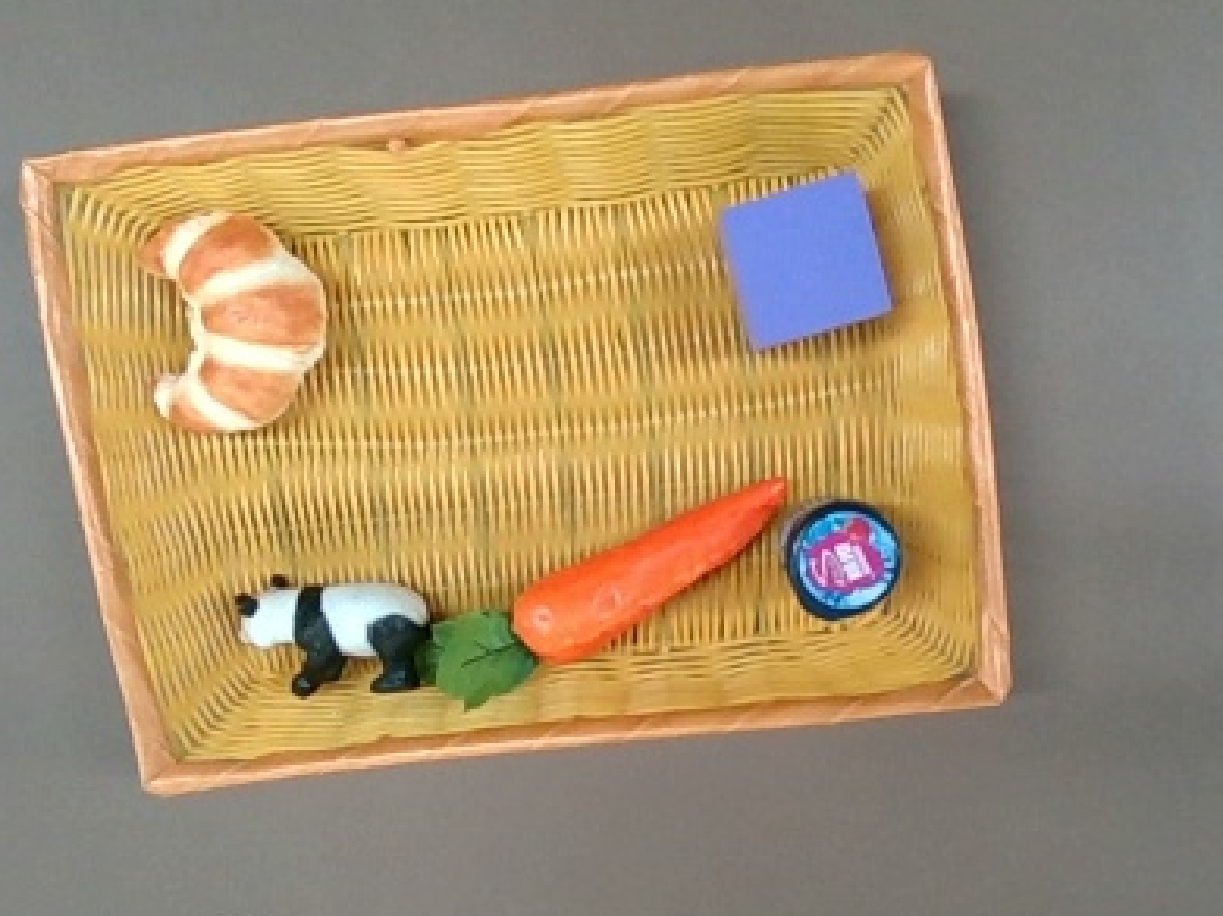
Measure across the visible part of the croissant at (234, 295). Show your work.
True size ≈ 9.4 cm
Edge pixels: (228, 216), (246, 428)
Size in pixels = √((246 - 228)² + (428 - 216)²) = 213 px
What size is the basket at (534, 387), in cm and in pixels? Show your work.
True size ≈ 39.4 cm
Edge pixels: (76, 481), (978, 373)
Size in pixels = √((978 - 76)² + (481 - 373)²) = 908 px
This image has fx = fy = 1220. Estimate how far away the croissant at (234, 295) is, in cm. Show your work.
Distance from the camera = focal length · true size / size in pixels = 1220 · 9.4 / 213 = 53.8 cm
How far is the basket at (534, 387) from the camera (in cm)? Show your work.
Distance from the camera = focal length · true size / size in pixels = 1220 · 39.4 / 908 = 52.9 cm
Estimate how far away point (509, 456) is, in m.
0.58
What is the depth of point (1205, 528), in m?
0.59
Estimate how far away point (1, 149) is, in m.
0.57
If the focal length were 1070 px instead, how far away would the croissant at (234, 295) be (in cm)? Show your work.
Distance from the camera = focal length · true size / size in pixels = 1070 · 9.4 / 213 = 47.2 cm
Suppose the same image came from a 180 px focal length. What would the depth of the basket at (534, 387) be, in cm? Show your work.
Distance from the camera = focal length · true size / size in pixels = 180 · 39.4 / 908 = 7.8 cm
